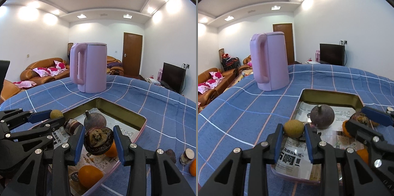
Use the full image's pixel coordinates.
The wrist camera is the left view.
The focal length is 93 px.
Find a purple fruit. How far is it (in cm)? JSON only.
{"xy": [96, 120], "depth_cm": 17.9}
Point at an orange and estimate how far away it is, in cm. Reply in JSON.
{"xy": [112, 151], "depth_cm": 13.8}
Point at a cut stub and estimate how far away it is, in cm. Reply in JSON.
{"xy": [71, 126], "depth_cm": 17.4}
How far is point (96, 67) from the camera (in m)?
0.345
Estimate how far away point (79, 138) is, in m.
0.089
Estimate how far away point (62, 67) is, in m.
2.673
